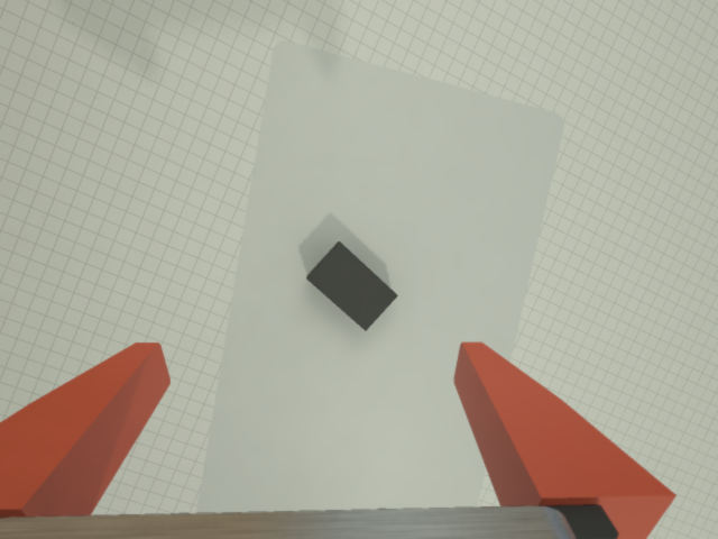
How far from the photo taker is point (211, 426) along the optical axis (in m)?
0.28

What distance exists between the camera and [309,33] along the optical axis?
258 millimetres

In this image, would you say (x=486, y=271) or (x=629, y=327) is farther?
(x=629, y=327)

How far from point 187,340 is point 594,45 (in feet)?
1.35

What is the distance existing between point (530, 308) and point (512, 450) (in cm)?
25.0

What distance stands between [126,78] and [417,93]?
21.7 centimetres

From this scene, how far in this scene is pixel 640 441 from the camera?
32.7cm

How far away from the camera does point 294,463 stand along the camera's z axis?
288mm

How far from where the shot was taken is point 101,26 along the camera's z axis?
241mm

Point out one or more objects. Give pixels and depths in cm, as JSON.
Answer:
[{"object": "box", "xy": [351, 285], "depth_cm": 25.4}]

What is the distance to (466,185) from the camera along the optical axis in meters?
0.28

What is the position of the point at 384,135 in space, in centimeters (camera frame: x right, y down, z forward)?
(2.0, -10.7, 27.1)

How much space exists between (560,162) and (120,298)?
14.70 inches

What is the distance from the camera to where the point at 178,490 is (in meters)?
0.28

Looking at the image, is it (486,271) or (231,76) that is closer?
(231,76)

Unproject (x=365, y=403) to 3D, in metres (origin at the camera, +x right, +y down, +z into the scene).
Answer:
(0.005, 0.114, 0.290)

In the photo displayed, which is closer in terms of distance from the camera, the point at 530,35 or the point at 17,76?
the point at 17,76

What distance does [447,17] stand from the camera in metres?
0.27
